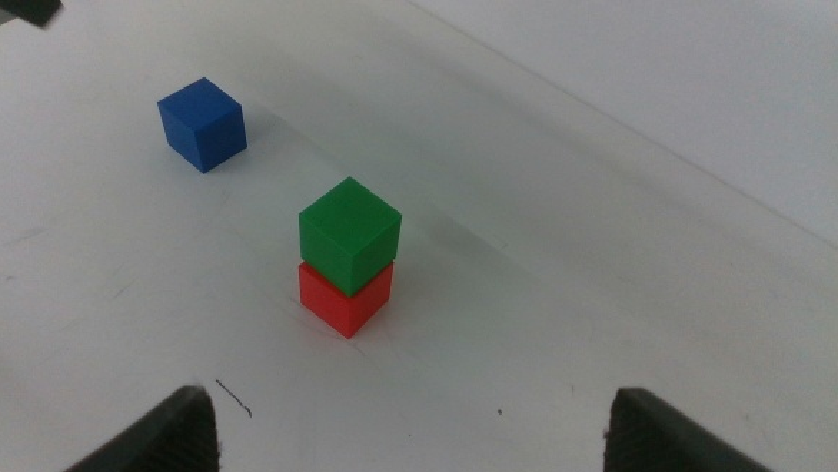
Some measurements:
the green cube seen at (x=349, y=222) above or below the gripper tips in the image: Above
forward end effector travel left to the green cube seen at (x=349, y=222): 30.7 cm
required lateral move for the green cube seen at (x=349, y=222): Left
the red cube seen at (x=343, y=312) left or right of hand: Left
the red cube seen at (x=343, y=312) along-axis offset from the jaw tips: 32.8 cm
